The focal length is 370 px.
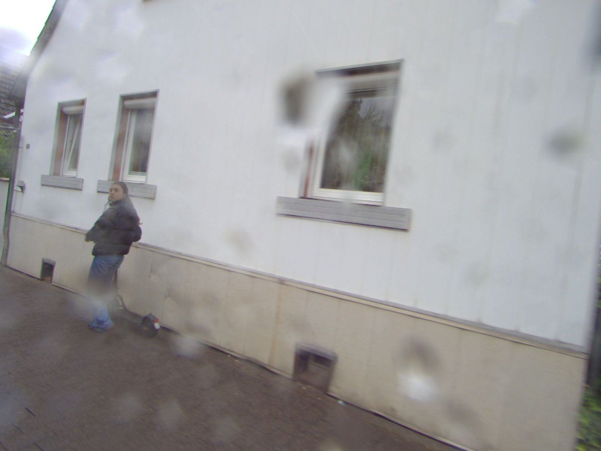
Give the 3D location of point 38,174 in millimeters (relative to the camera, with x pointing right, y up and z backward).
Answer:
(-4830, 908, -6969)

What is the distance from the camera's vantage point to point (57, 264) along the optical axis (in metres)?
6.19

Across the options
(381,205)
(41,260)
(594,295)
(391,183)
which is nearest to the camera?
(594,295)

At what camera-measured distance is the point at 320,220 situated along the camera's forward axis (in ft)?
11.8

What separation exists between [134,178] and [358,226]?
12.7 ft

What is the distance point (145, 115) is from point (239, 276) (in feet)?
11.7

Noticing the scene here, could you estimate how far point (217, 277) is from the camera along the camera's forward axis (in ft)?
13.8

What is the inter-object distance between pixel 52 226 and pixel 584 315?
7361 millimetres

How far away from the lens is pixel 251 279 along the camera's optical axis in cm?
394

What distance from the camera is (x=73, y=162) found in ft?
23.0

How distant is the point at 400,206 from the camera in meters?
3.21

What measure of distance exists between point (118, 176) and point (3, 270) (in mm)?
3577

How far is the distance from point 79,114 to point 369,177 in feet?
18.4

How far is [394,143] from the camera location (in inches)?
128

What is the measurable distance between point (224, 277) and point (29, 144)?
576 centimetres

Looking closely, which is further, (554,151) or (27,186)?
(27,186)

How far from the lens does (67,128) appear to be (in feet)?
22.5

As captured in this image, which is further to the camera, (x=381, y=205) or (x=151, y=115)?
(x=151, y=115)

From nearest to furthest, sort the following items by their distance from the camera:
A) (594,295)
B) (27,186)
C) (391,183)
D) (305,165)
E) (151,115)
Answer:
(594,295), (391,183), (305,165), (151,115), (27,186)

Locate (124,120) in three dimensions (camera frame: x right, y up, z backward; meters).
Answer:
(-2.70, 1.54, -5.80)

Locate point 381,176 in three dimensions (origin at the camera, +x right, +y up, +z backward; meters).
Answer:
(0.83, 0.48, -3.82)

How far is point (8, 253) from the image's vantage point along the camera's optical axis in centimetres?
725

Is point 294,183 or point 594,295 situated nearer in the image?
point 594,295
